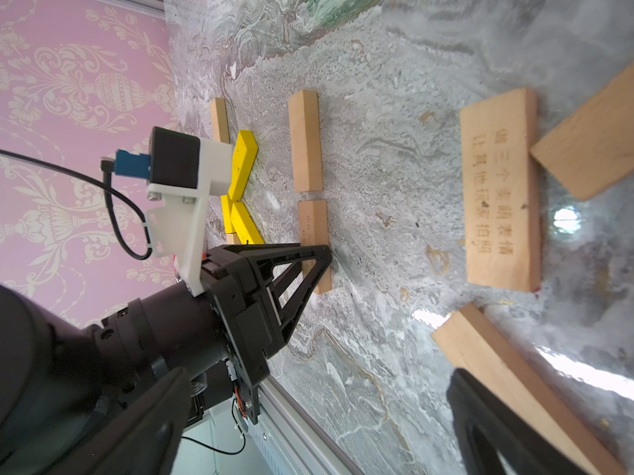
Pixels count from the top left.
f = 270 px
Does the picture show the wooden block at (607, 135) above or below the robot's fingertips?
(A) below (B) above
B
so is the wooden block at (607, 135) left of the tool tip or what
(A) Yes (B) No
B
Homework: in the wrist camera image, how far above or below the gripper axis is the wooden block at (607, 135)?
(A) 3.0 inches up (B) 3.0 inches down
A
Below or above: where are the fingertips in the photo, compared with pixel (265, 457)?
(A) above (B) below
A
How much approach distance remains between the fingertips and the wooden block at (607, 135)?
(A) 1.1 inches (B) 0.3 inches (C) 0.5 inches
A
